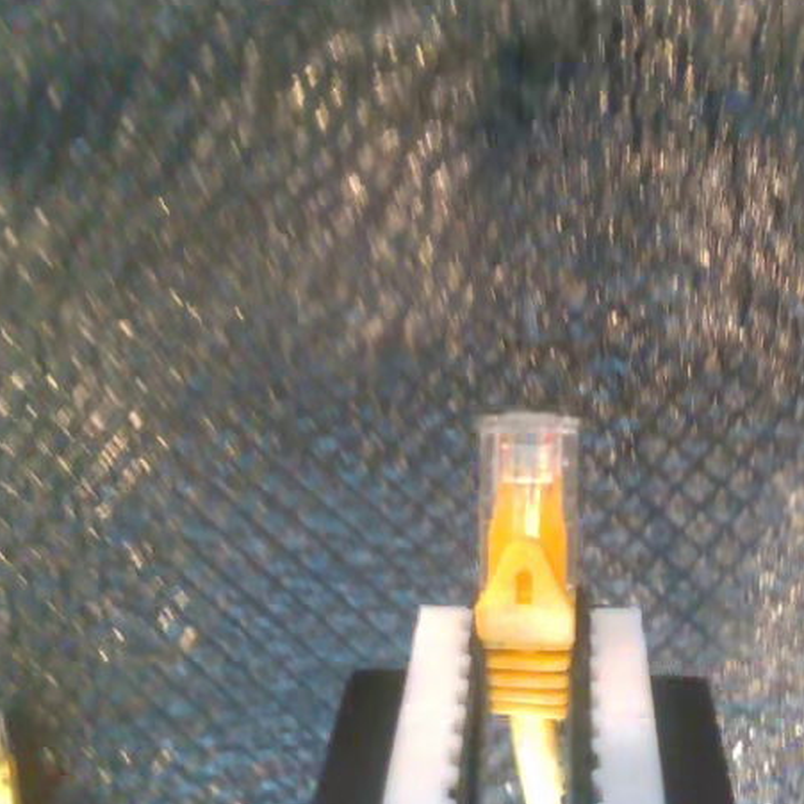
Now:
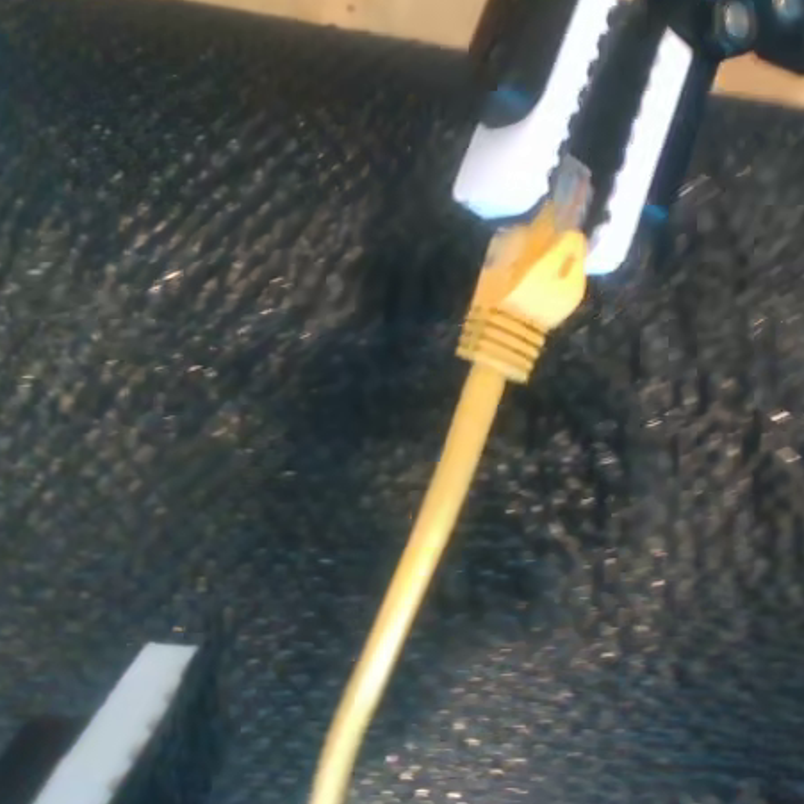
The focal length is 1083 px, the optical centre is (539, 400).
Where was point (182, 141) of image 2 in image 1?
out of view
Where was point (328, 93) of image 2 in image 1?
out of view
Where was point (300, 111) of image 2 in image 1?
out of view
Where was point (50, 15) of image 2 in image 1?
out of view
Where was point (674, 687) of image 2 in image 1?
out of view
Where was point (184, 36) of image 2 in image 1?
out of view
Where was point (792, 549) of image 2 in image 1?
out of view
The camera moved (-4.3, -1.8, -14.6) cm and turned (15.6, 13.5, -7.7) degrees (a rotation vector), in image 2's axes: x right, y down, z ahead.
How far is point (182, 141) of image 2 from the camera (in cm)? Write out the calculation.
Match in image 1: out of view, so can't triangulate
Estimated depth: about 45.5 cm
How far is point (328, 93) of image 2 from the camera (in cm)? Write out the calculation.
Match in image 1: out of view, so can't triangulate
Estimated depth: about 46.8 cm
